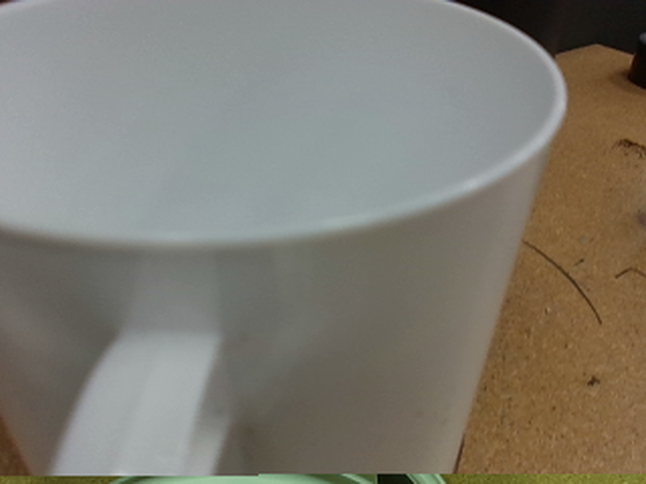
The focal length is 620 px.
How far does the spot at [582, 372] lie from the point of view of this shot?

Its depth is about 34.7 cm.

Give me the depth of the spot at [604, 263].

It's roughly 43.5 cm from the lens.

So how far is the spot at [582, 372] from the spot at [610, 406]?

It's about 2.5 cm.

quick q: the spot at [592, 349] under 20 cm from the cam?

no

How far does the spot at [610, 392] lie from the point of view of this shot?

That's 33.5 cm.

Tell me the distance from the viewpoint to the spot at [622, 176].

Looks like 54.6 cm.

